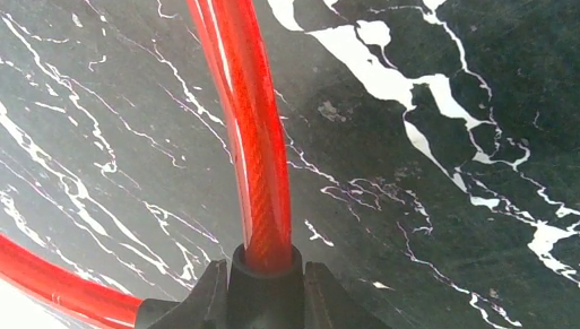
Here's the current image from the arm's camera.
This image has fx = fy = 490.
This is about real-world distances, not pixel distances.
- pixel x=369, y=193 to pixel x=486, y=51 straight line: 0.063m.
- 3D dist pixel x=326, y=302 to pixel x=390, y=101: 0.057m.
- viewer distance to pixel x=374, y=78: 0.129m.
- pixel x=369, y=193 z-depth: 0.161m.
